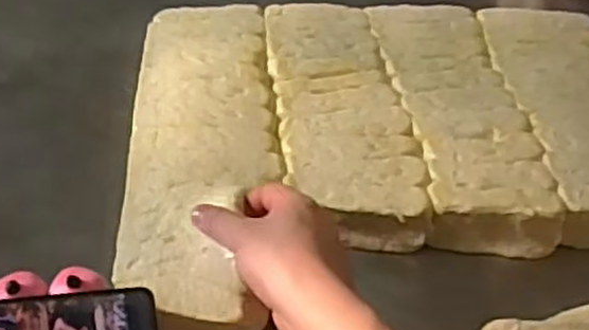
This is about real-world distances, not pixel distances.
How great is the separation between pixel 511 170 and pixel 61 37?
1.611 feet

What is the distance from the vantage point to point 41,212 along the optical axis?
26.69 inches

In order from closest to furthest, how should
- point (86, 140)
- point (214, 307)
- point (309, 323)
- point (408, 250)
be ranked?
1. point (309, 323)
2. point (214, 307)
3. point (408, 250)
4. point (86, 140)

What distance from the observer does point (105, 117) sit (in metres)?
0.772

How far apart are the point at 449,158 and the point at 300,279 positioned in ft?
0.801

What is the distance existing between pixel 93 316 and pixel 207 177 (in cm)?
17.4

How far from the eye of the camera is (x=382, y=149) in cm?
69.1

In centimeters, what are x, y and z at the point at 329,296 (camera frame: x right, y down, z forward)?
(2.1, 7.9, 48.2)

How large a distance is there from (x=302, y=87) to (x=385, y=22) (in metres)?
0.134

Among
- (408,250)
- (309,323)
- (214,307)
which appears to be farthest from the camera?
(408,250)

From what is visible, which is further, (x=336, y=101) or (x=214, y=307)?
(x=336, y=101)

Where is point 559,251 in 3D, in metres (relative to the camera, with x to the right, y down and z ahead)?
(0.221, 0.073, 0.700)

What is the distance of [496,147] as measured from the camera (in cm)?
70.4

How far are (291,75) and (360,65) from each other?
0.227 ft

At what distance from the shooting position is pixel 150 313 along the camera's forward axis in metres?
0.518

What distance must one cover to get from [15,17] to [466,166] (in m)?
0.521

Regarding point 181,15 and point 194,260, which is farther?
point 181,15

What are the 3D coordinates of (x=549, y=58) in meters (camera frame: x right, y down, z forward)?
(0.240, -0.101, 0.798)

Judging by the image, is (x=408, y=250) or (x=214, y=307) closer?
(x=214, y=307)

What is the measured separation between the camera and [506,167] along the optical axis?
0.690m

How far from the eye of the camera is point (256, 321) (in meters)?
0.586

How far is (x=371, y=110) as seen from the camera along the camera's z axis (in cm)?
73.0

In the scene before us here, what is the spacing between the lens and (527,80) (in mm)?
770
